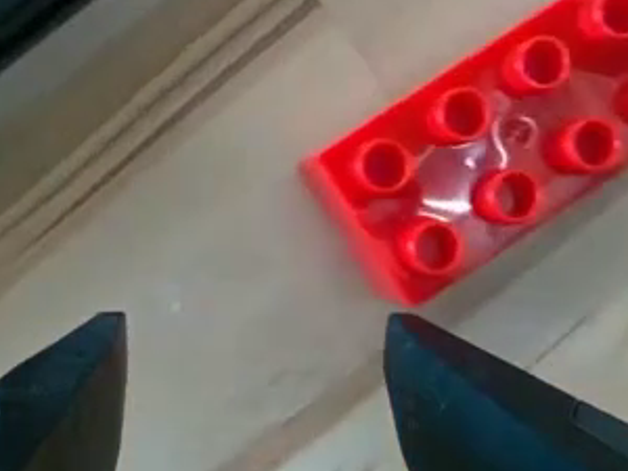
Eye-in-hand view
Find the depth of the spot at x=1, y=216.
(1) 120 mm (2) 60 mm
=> 1
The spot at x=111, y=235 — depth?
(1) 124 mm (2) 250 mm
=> 1
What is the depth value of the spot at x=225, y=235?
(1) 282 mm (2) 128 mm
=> 2
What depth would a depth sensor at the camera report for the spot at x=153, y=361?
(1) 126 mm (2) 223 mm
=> 1
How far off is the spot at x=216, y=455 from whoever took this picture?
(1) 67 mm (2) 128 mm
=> 2
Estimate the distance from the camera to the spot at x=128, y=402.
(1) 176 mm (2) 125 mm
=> 2
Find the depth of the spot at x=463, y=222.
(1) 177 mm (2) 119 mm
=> 2
